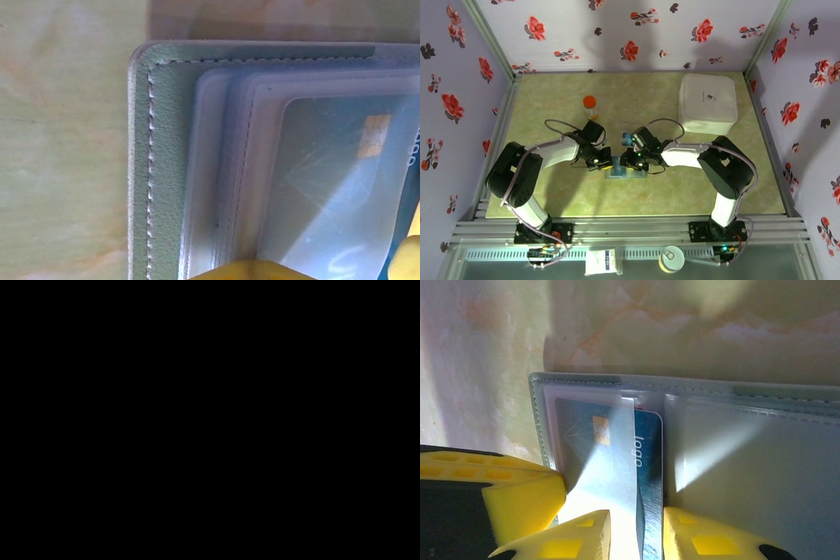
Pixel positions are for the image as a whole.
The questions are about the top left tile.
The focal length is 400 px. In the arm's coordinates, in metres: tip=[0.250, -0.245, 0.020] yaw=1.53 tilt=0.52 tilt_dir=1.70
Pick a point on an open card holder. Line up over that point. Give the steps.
Open card holder: pixel (140, 162)
Where the gripper would land: (250, 257)
Error right in the image ≈ -0.021 m
Error up in the image ≈ 0.028 m
Image right, in the arm's axes = (cos(yaw), sin(yaw)) = (cos(1.53), sin(1.53)) = (0.041, 0.999)
Image up, in the arm's axes = (-sin(yaw), cos(yaw)) = (-0.999, 0.041)
Move = error right × image right + error up × image up = -0.021 × (0.041, 0.999) + 0.028 × (-0.999, 0.041) = (-0.029, -0.020) m
New position = tip + move = (0.250, -0.245) + (-0.029, -0.020) = (0.221, -0.265) m
Length of the move = √((-0.029)² + (-0.020)²) = 0.035 m
Lined up to begin with (within 0.02 m)? 0.035 ≥ 0.02, so no
